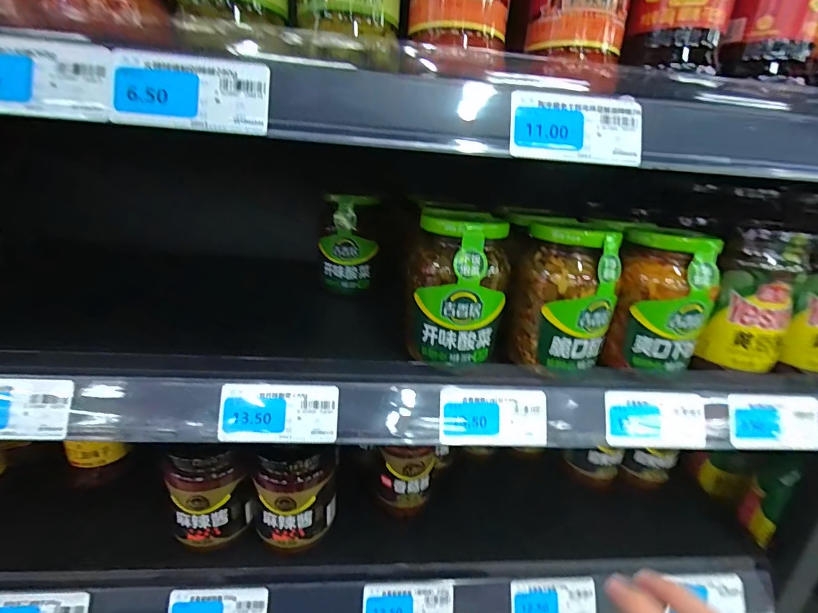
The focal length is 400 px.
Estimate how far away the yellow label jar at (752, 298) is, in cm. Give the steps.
Opposite edges: (775, 226), (733, 371)
Real span ≈ 11.9 cm
Span in pixels = sqrt((775 - 733)^2 + (371 - 226)^2) = 151 px
Depth = focal length * real span / span in pixels = 400 * 11.9 / 151 = 31.5 cm
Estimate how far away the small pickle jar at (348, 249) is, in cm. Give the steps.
Opposite edges: (349, 194), (347, 294)
Real span ≈ 11.6 cm
Span in pixels = sqrt((349 - 347)^2 + (294 - 194)^2) = 100 px
Depth = focal length * real span / span in pixels = 400 * 11.6 / 100 = 46.4 cm
